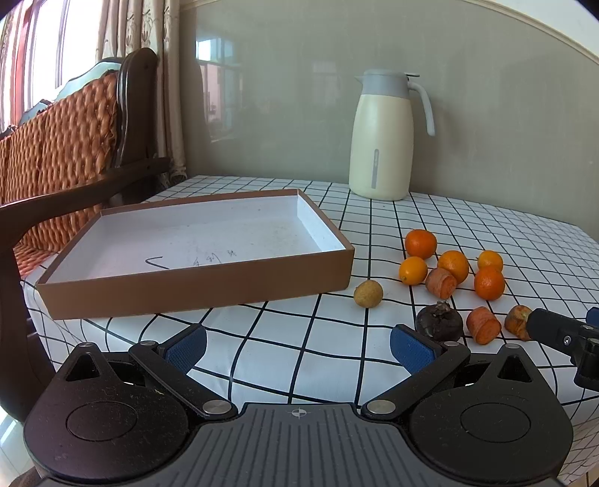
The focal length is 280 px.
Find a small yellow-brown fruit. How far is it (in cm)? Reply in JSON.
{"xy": [369, 293], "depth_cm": 24.4}
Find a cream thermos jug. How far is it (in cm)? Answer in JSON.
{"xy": [383, 124], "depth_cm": 47.1}
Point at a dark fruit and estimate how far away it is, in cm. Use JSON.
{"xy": [440, 321], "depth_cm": 20.2}
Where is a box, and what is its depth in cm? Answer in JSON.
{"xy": [200, 252], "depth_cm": 33.9}
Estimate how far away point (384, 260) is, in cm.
33.5
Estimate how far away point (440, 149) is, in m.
0.57
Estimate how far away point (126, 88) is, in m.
0.50
